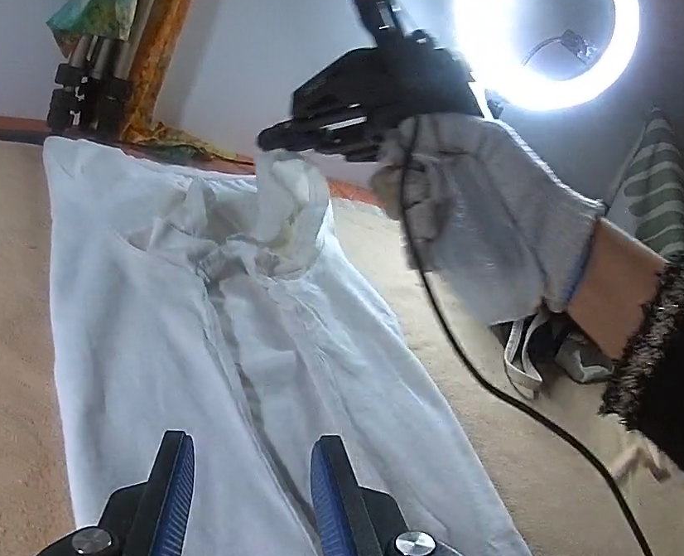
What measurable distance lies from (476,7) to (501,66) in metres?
0.09

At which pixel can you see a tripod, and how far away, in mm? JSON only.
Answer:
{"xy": [108, 70], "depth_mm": 419}

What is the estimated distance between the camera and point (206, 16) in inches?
18.78

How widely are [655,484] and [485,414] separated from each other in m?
0.23

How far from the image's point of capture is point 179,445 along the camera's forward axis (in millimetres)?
100

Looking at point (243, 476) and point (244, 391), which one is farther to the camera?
point (244, 391)

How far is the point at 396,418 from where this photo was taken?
11.60 inches

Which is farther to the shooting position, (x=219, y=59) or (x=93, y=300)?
(x=219, y=59)

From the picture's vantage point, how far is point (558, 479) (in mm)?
336

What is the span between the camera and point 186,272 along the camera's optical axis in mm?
321

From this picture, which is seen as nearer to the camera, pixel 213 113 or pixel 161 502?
pixel 161 502

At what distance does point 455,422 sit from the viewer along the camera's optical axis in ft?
1.04

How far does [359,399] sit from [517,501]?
130 mm

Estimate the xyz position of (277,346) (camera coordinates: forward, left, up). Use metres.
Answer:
(0.301, 0.038, -0.041)

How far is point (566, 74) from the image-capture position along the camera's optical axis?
1.990 ft

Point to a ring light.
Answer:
[547, 12]

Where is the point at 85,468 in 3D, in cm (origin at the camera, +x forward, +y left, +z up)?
(17.4, 10.0, -7.7)

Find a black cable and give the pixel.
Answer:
[556,427]

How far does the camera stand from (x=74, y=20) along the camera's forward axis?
0.36 m

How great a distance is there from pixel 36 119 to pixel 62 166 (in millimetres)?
146
